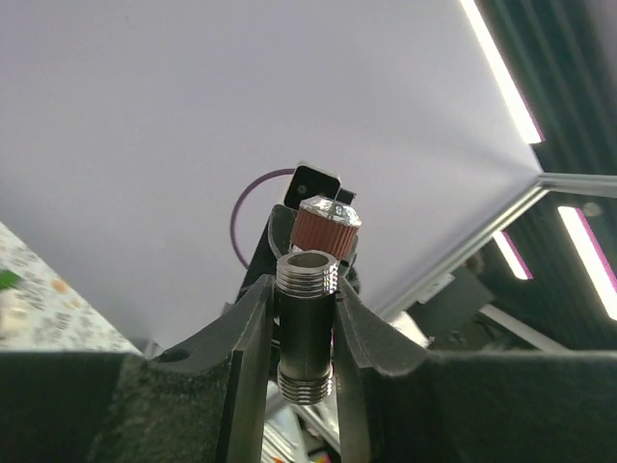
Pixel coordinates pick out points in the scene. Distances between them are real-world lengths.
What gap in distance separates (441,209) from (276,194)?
381 mm

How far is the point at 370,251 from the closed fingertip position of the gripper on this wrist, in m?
0.710

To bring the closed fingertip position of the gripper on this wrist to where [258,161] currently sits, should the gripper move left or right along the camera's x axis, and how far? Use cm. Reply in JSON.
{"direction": "left", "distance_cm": 9.9}

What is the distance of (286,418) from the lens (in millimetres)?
1151

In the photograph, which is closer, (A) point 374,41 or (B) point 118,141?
(B) point 118,141

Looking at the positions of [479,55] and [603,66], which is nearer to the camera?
[479,55]

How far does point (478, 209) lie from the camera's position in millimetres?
882

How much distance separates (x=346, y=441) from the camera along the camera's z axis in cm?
8.5

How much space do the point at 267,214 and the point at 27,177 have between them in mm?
432

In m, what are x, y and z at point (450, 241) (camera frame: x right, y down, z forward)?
(0.332, 0.012, 0.888)

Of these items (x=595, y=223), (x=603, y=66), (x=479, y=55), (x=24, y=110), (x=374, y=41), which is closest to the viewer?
(x=24, y=110)

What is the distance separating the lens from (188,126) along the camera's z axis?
2.305ft

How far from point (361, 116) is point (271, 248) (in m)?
0.588

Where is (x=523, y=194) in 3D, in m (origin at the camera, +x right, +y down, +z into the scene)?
(0.508, -0.101, 0.890)

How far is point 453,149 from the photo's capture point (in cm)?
82.5

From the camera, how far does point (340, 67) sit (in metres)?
0.732

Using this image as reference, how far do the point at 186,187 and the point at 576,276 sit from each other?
373.5cm

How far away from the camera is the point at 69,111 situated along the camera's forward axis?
2.139 ft

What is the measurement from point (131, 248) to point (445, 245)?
687mm

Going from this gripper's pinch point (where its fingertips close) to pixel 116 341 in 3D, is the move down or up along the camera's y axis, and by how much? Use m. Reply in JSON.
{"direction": "down", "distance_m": 0.168}

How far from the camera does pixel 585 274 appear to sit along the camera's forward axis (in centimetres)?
323.2

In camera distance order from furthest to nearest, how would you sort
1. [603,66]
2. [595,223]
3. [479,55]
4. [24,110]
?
1. [595,223]
2. [603,66]
3. [479,55]
4. [24,110]

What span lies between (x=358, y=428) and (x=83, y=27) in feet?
2.614

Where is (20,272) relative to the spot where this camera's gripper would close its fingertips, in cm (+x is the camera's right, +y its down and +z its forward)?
(-44.0, 3.7, 41.7)

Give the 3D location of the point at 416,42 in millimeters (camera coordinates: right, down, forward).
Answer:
(213, -389, 748)

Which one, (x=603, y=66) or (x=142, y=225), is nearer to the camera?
(x=142, y=225)

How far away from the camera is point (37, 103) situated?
0.638m
